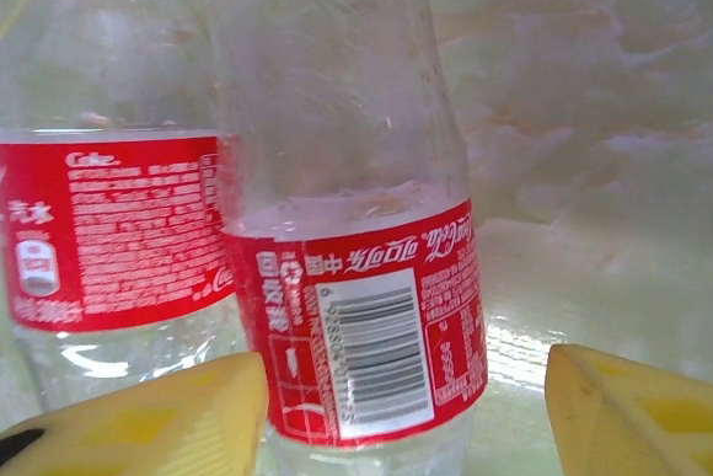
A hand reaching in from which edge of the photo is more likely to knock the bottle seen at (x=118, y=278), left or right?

left

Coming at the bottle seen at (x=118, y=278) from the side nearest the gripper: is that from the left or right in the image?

right

